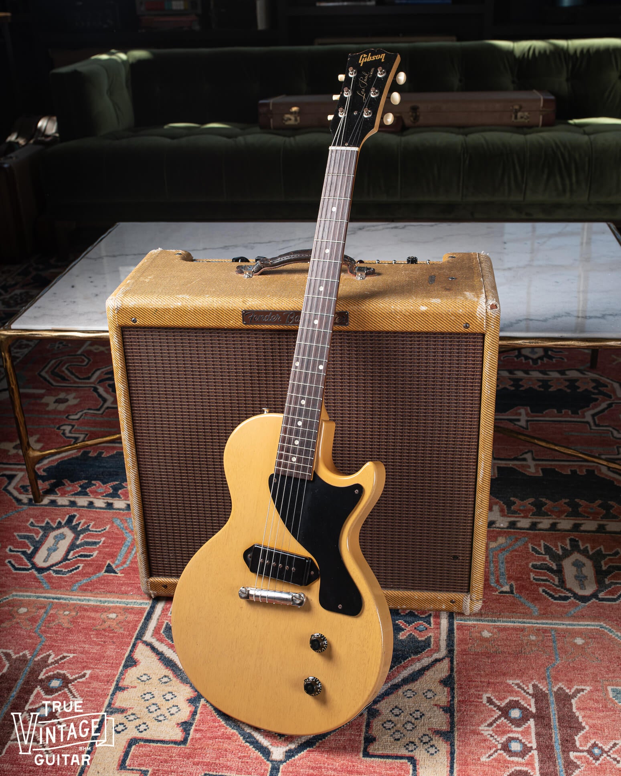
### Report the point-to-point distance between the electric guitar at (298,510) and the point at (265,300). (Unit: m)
0.31

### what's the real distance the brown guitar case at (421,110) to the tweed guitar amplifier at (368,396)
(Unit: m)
1.91

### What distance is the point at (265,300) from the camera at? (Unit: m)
1.69

